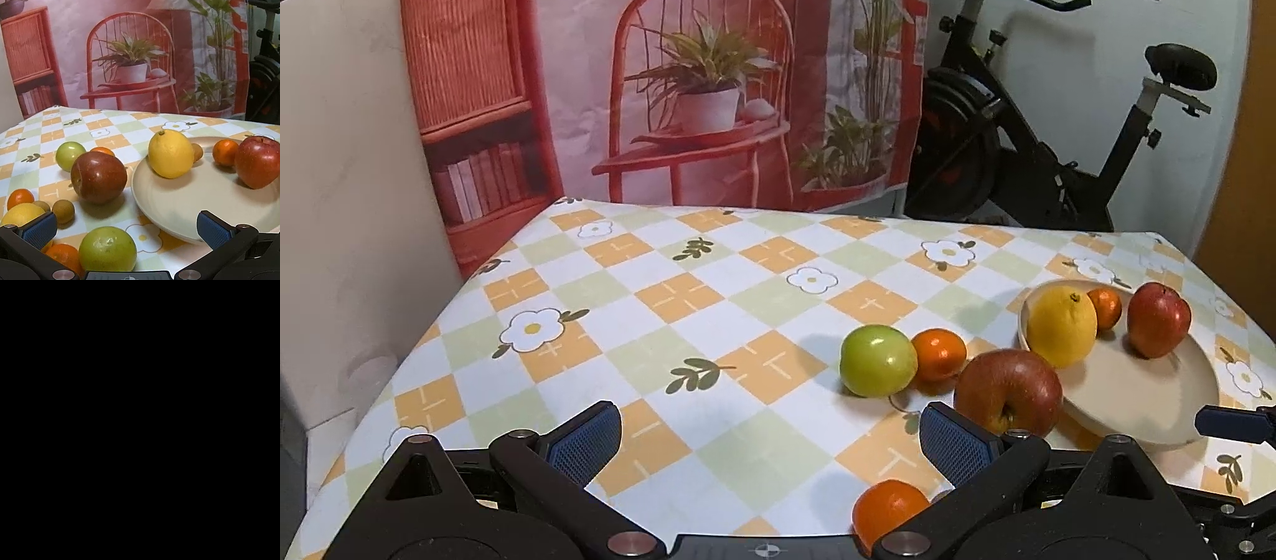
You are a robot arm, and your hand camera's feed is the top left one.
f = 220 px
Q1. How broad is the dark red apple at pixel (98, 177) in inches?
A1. The dark red apple at pixel (98, 177): about 2.5 inches.

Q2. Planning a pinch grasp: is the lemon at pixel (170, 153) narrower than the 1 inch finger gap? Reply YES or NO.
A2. NO

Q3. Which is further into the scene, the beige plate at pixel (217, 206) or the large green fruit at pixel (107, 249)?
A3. Farther: the beige plate

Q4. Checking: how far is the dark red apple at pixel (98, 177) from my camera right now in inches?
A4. Depth: 8.7 inches.

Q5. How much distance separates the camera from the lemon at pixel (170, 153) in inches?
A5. Roughly 9.4 inches from the viewpoint.

